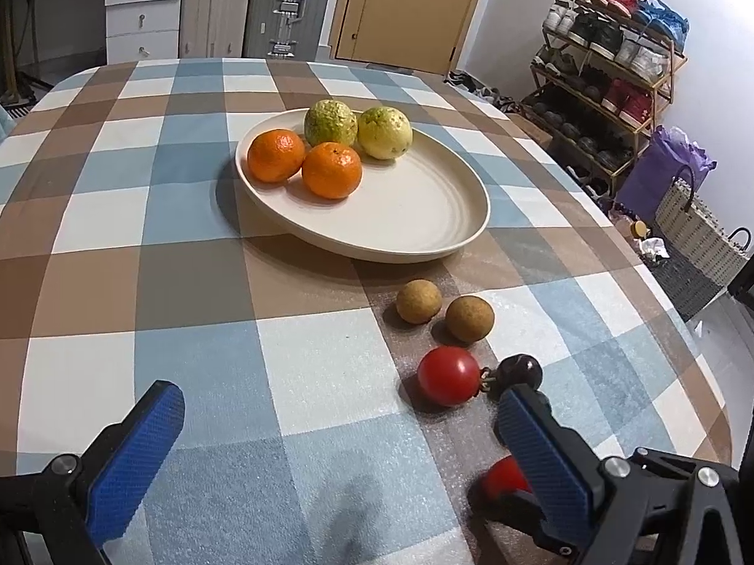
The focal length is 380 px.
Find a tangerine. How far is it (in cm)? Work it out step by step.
Position in the image: (276, 155)
Edges: (247, 155), (305, 155)
Size in the image = 305 − 247 = 58 px
Physical size ≈ 3.9 cm
Distance = focal length × physical size ÷ size in the image = 380 × 3.9 ÷ 58 = 25.6 cm
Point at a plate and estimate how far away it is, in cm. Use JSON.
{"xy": [416, 207], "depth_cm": 28.6}
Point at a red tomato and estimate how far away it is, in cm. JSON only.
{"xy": [447, 371], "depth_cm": 16.5}
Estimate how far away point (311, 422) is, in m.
0.160
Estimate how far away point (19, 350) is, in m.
0.140
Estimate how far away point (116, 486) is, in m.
0.063
